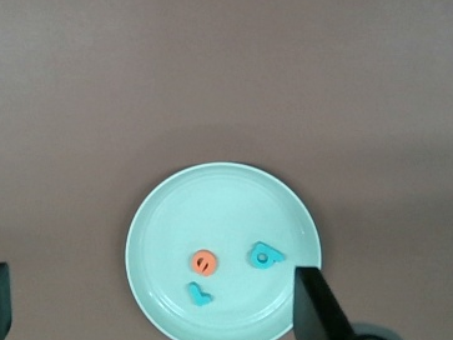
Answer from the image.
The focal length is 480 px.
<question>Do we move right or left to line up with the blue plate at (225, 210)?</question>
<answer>right</answer>
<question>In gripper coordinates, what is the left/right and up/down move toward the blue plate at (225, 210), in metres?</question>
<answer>right 0.053, down 0.094</answer>
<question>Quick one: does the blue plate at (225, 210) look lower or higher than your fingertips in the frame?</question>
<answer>higher</answer>
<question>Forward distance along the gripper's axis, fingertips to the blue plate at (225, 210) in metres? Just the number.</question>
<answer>0.333</answer>
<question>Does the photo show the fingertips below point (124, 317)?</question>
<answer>no</answer>
